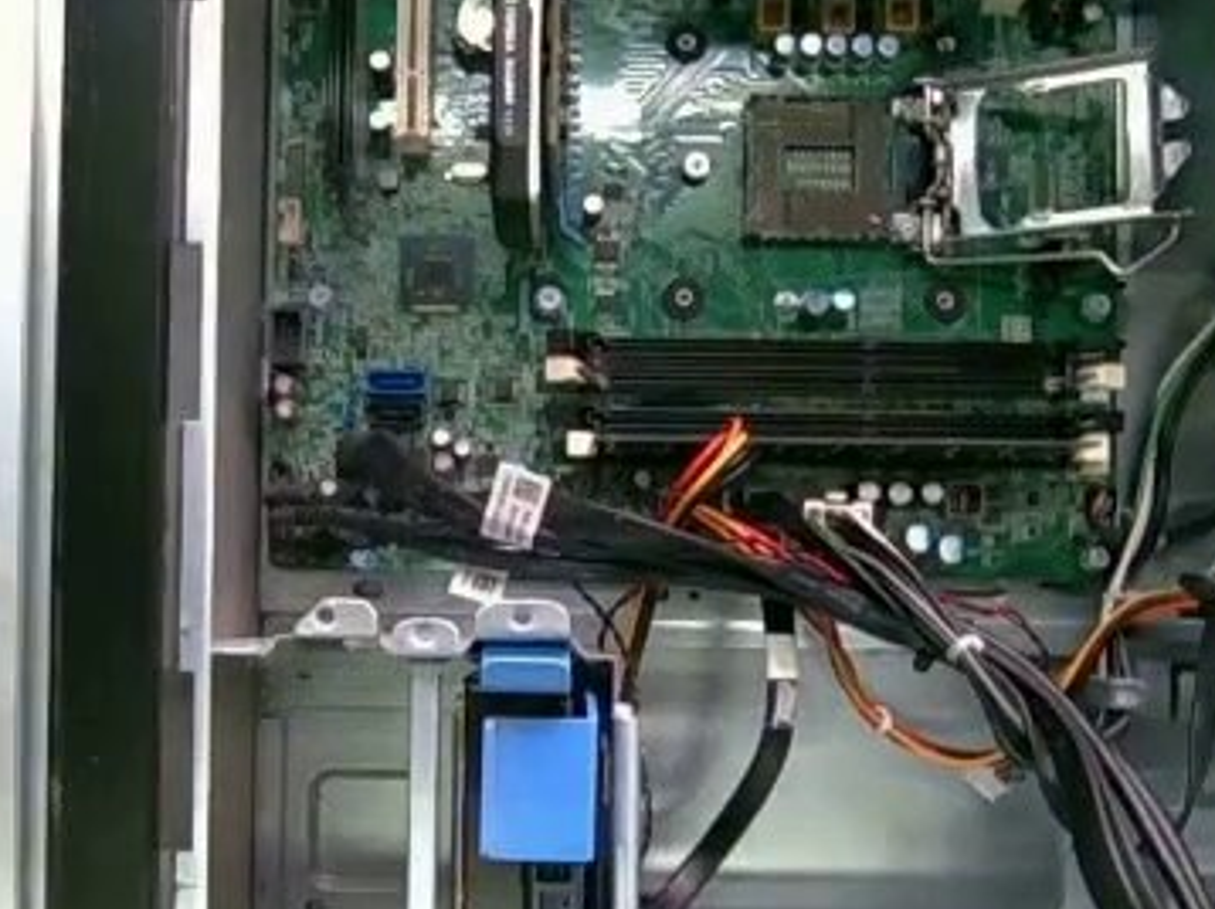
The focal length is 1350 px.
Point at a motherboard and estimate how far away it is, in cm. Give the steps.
Position in the image: (677, 117)
Edge pixels: (273, 163), (1131, 184)
Apparent span = √((1131 - 273)² + (184 - 163)²) = 858 px
True span ≈ 24.1 cm
Depth = focal length × true span / apparent span = 1350 × 24.1 / 858 = 37.9 cm
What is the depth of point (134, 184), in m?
0.233
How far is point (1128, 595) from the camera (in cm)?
36.6
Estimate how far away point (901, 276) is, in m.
0.385
